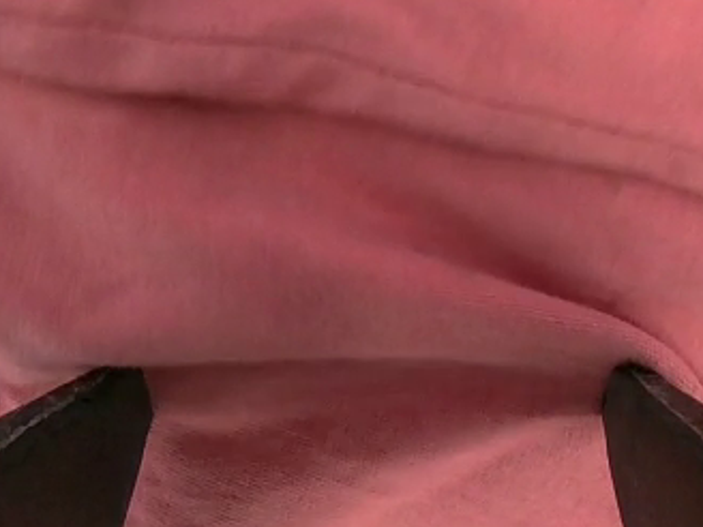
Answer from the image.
What's the 3D distance point (x=361, y=382) to point (x=468, y=380)? Answer in mm. A rough figure will do. Answer in JSON. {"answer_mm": 19}
What depth does the camera see point (x=339, y=189) at? Answer in mm. A rough figure will do. Answer in JSON. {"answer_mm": 134}
Point (x=172, y=73) from point (x=579, y=517), distance? Answer in mm. A rough figure will do. Answer in JSON. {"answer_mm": 106}
